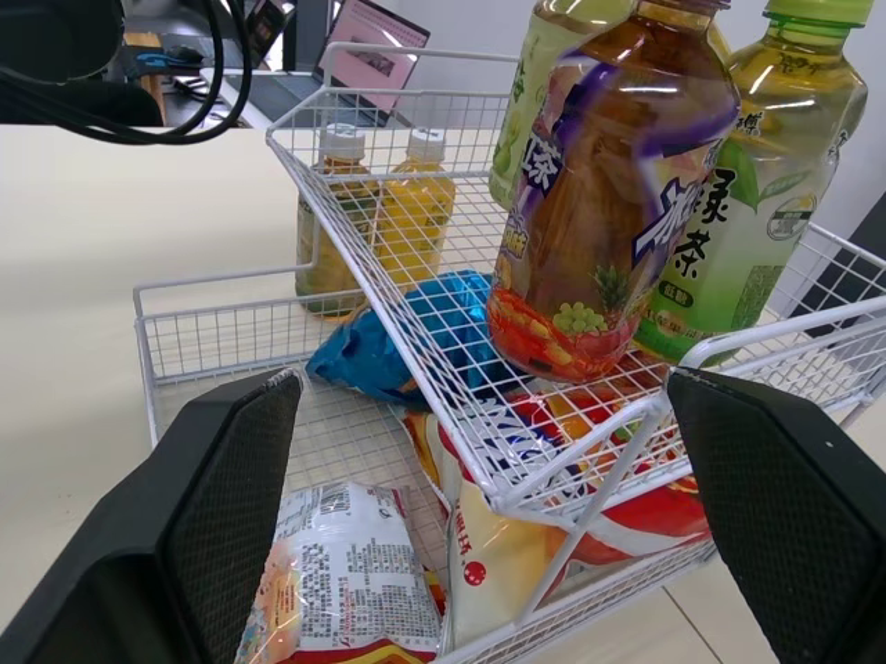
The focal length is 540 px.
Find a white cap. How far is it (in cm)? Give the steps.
Position in the image: (425, 145)
Edge pixels: (409, 144), (445, 144)
Apparent size = 445 - 409 = 36 px
Physical size ≈ 2.6 cm
Depth = focal length × physical size / apparent size = 540 × 2.6 / 36 = 39.0 cm
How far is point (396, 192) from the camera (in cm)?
39.0
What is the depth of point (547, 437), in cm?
25.6
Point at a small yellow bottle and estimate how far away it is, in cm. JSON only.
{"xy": [417, 204], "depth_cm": 40.2}
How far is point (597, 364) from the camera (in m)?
0.221
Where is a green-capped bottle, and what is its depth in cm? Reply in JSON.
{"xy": [805, 96], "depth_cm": 19.2}
